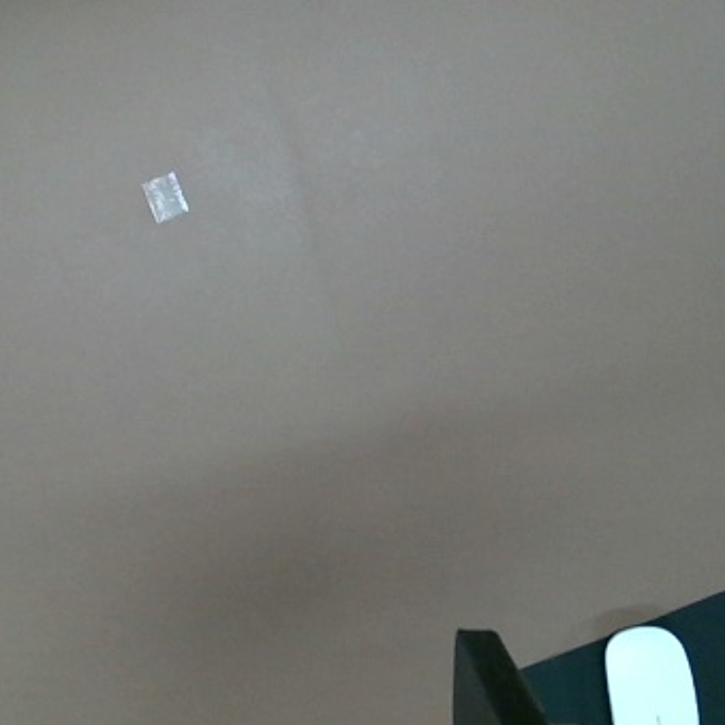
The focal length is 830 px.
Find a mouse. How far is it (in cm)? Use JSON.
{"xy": [653, 700], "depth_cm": 57.6}
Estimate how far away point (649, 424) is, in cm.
58.0
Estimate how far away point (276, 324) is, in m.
0.584
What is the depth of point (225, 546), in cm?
59.5
